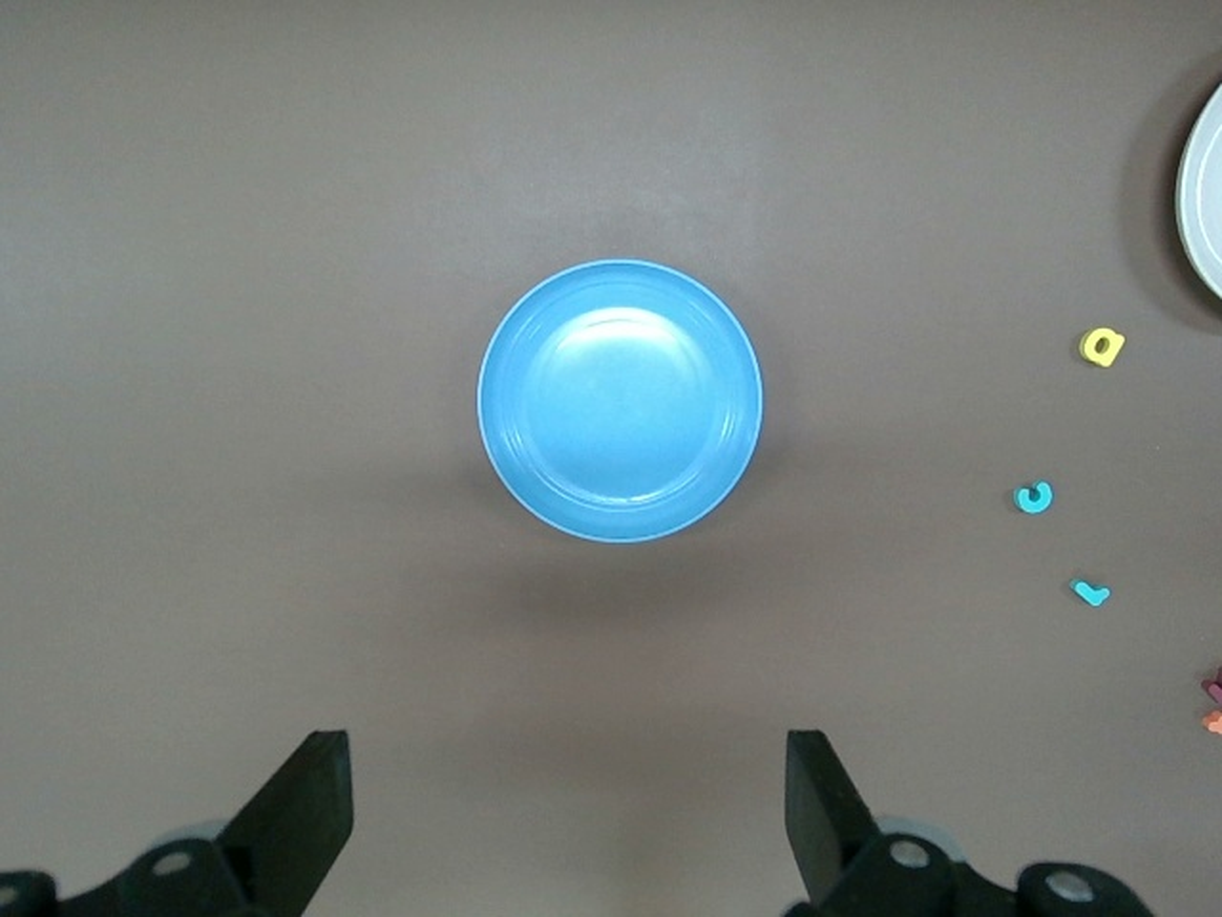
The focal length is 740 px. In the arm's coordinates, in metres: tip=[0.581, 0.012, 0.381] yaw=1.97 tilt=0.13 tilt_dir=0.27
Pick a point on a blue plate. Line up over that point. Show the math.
Blue plate: at (623, 402)
Where the gripper would land: (611, 437)
Gap right in the image ≈ 0.010 m
Gap up in the image ≈ 0.025 m
Image right, in the arm's axes = (cos(yaw), sin(yaw)) = (cos(1.97), sin(1.97)) = (-0.389, 0.921)
Image up, in the arm's axes = (-sin(yaw), cos(yaw)) = (-0.921, -0.389)
Move = gap right · image right + gap up · image up = 0.010 · (-0.389, 0.921) + 0.025 · (-0.921, -0.389) = (-0.027, -0.001) m
New position = tip + move = (0.581, 0.012) + (-0.027, -0.001) = (0.554, 0.011) m
Length of the move = √((-0.027)² + (-0.001)²) = 0.027 m
Lined up before the move (within 0.02 m)? 0.027 ≥ 0.02, so no
